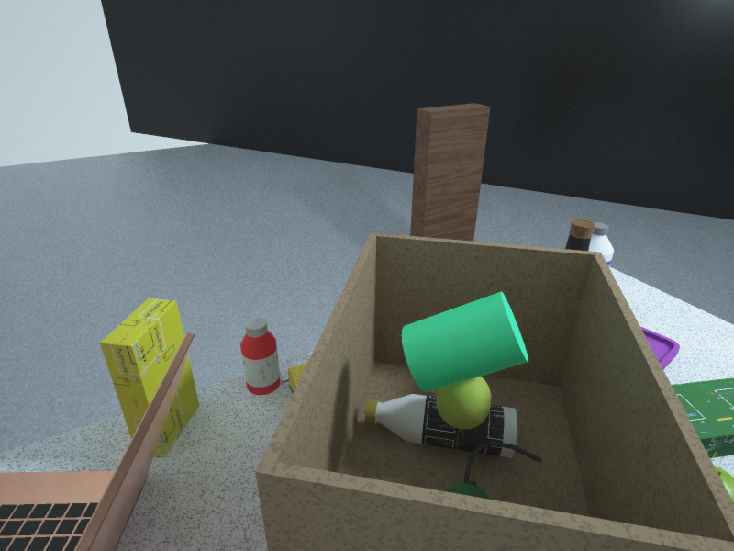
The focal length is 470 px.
- What is the distance between the camera and the box located at (x=147, y=365)?
A) 536 millimetres B) 767 millimetres
- A) 536 millimetres
- The spot at (x=78, y=498) is how far from the camera?
A) 527 millimetres B) 349 millimetres C) 231 millimetres D) 153 millimetres
- A) 527 millimetres
- How far away does the spot at (x=456, y=140) sit from the point where this was shot?
A) 1934 millimetres B) 3943 millimetres
- A) 1934 millimetres
- What's the 3D distance the spot at (x=456, y=140) to the box located at (x=147, y=365)?
A) 1658 millimetres B) 3569 millimetres
- A) 1658 millimetres
- Depth to the bottle located at (x=260, y=357), please.
A) 957 millimetres B) 450 millimetres C) 656 millimetres
- C) 656 millimetres
- Need depth of the mug located at (x=463, y=343) from the camera.
A) 249 millimetres B) 449 millimetres
- B) 449 millimetres
